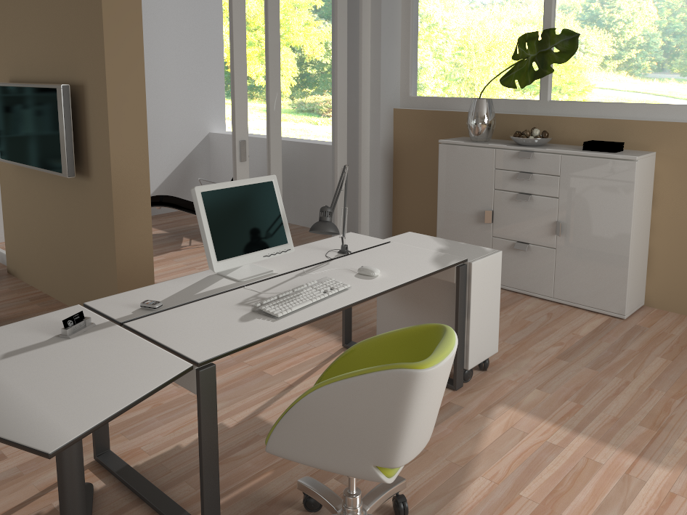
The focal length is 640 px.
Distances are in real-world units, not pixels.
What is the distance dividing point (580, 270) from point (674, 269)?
0.62 metres

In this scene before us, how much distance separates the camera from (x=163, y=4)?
6.87 metres

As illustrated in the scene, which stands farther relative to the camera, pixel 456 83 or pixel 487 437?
pixel 456 83

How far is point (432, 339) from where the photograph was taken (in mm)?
2148

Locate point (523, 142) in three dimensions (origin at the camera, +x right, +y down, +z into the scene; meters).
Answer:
(1.31, -0.83, 4.54)

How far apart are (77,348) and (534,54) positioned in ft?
12.1

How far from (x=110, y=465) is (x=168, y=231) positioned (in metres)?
4.13

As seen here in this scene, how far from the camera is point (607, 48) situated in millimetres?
4407

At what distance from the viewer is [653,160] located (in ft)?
13.9

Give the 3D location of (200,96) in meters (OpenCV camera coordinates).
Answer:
(-1.71, -1.92, 7.47)

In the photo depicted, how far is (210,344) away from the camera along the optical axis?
2252mm

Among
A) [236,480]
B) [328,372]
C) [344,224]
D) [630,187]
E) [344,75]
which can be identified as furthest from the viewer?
[344,75]

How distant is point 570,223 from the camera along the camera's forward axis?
440 centimetres

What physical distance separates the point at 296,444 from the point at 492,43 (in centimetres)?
397

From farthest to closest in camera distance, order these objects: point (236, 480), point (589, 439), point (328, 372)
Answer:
1. point (589, 439)
2. point (236, 480)
3. point (328, 372)

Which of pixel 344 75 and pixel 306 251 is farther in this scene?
pixel 344 75

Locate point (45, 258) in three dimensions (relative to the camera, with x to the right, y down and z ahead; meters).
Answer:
(-2.17, 0.01, 4.72)

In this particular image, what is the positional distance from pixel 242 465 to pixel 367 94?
12.0 ft

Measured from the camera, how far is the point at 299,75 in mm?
4910

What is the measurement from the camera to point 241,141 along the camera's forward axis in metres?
4.59

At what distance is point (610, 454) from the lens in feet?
9.40

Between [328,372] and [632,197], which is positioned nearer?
[328,372]

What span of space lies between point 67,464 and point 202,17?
6.25 m
